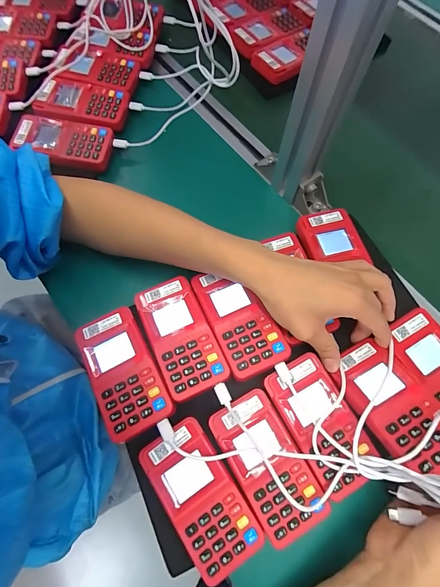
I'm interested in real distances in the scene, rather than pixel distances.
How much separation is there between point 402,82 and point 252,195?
1.225 ft

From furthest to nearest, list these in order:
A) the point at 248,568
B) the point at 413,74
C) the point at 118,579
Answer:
the point at 118,579 → the point at 413,74 → the point at 248,568

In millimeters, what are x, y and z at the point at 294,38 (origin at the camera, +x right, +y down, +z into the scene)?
(111, -382, 462)

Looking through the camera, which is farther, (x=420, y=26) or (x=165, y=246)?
(x=420, y=26)

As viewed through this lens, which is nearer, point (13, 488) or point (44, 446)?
point (13, 488)

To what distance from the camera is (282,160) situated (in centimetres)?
37.1

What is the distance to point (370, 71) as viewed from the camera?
1.716 feet

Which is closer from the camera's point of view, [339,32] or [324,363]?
[339,32]

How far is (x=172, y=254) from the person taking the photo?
0.300m

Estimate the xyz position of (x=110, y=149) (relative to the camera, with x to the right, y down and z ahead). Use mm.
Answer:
(-143, -188, 402)

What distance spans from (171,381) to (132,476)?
30.0 centimetres

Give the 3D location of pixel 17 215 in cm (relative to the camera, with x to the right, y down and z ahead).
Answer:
(-17.6, -6.7, 26.7)

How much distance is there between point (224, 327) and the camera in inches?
12.13

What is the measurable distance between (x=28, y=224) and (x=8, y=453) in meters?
0.202

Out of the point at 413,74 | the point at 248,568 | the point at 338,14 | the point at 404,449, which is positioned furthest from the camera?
the point at 413,74

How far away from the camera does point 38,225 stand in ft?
0.892

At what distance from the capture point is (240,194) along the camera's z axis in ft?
1.398

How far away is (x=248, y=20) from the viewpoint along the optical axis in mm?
468

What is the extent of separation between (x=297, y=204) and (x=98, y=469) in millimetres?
439

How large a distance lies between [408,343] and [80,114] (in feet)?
1.565

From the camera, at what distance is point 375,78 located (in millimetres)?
530

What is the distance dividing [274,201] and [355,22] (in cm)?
21.1

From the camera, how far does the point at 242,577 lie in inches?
11.04
